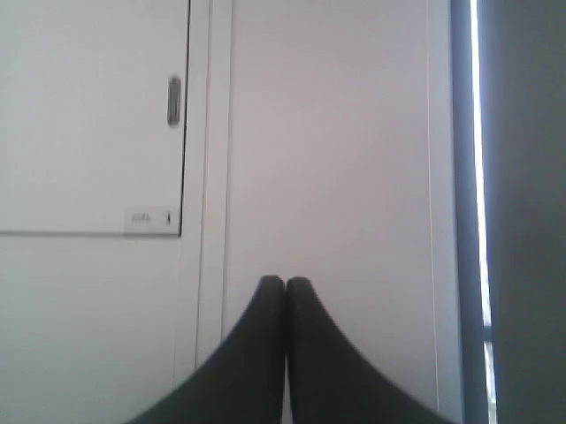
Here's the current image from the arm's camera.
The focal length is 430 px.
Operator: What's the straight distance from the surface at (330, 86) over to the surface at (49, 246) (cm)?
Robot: Looks like 80.1 centimeters.
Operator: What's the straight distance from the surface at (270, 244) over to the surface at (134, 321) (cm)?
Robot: Looks like 37.0 centimeters.
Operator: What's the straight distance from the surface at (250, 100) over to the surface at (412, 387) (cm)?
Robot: Looks like 81.9 centimeters.
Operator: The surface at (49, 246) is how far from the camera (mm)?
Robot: Estimated at 1056 millimeters.
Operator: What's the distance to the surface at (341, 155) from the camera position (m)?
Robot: I'd say 1.122 meters.
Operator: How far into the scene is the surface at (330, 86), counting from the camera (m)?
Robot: I'd say 1.139 meters.
